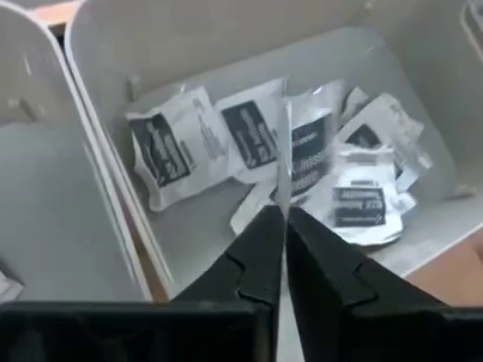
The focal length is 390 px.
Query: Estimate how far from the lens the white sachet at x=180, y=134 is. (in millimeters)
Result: Roughly 195 millimetres from the viewpoint.
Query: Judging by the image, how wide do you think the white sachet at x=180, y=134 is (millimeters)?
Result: Somewhere near 50 millimetres.
